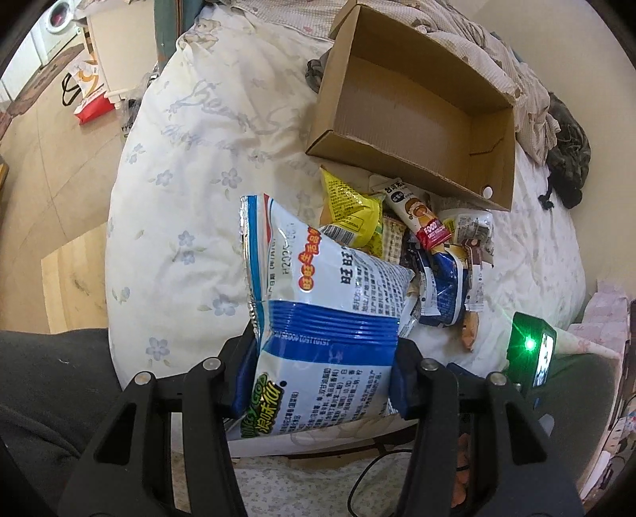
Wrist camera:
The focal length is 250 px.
closest between the spot at pixel (280,439) and the spot at pixel (382,82): The spot at pixel (280,439)
less depth (the spot at pixel (208,302) vs the spot at pixel (408,325)): The spot at pixel (208,302)
depth excess of the spot at pixel (174,78) over the spot at pixel (185,315): 5.9 centimetres
the spot at pixel (277,238) range from camera: 8.8 centimetres
Euclidean distance the spot at pixel (408,325) to the spot at pixel (208,302): 19.6 centimetres
